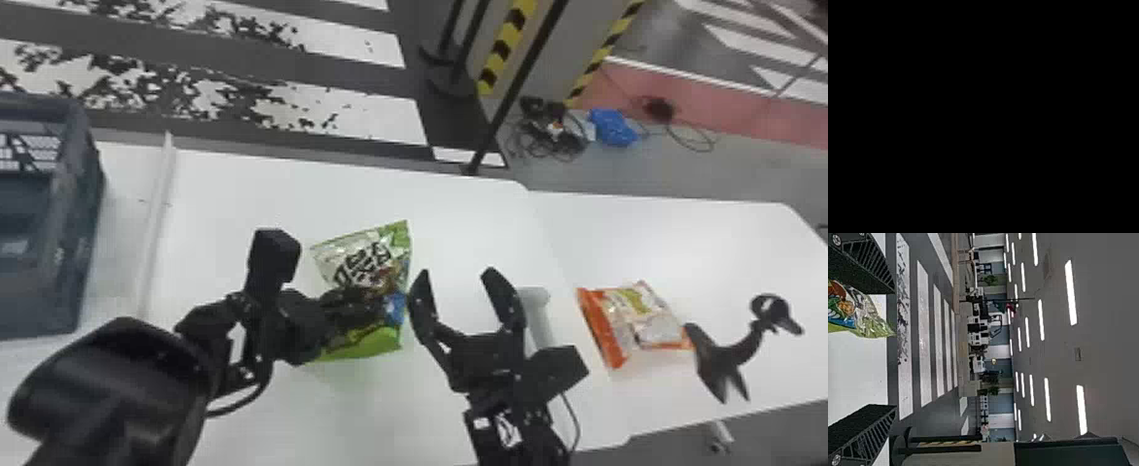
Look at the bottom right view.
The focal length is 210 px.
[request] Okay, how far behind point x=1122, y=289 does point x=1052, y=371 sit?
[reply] 3.18m
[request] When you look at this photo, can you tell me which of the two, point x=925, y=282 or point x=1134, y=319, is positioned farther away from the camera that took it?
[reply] Point x=925, y=282
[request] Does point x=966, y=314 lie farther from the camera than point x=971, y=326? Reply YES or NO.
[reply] NO
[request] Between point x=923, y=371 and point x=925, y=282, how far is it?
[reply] 1.56m
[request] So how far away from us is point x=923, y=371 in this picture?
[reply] 3.21m
